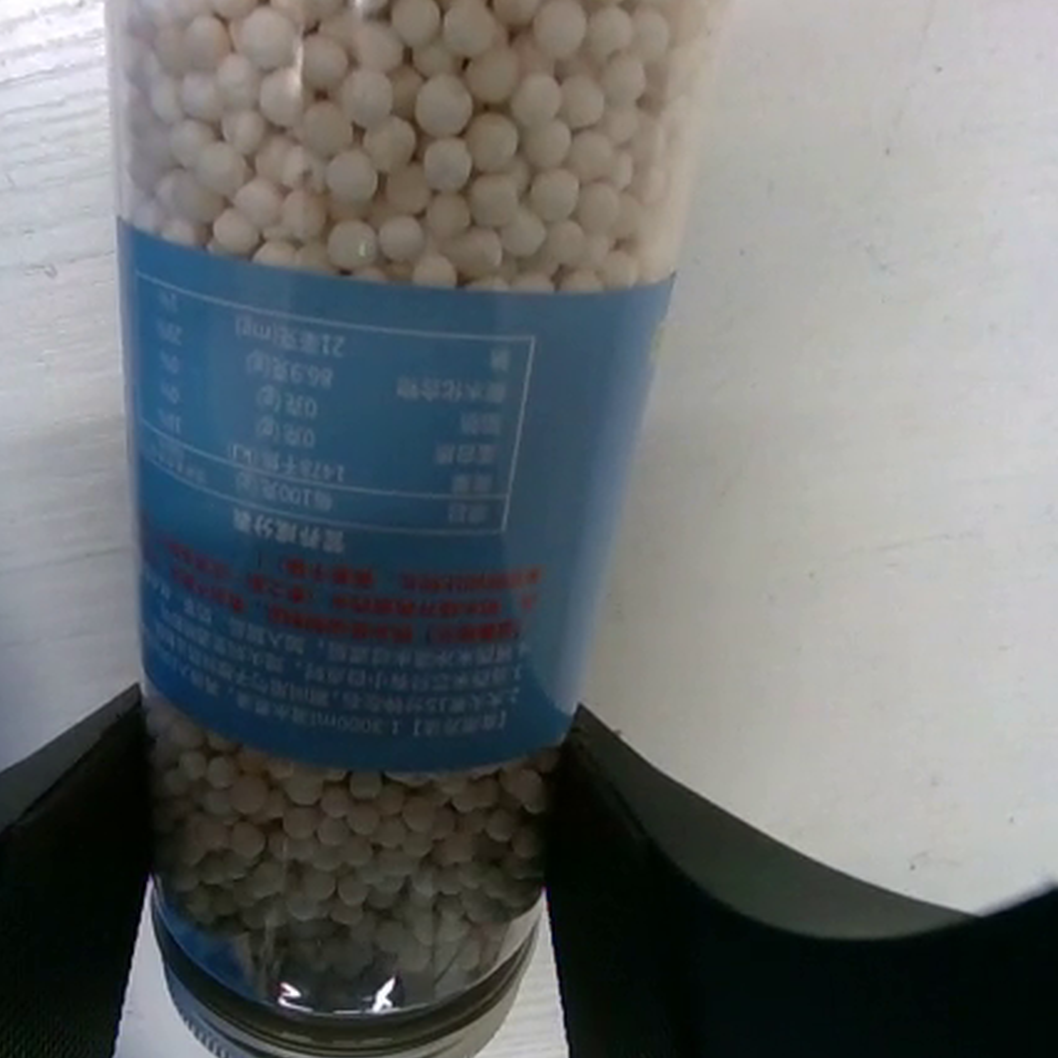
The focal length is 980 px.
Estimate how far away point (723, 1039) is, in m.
0.06
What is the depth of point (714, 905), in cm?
6.9
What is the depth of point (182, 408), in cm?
9.4
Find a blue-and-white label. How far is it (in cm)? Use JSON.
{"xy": [383, 470], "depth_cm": 9.1}
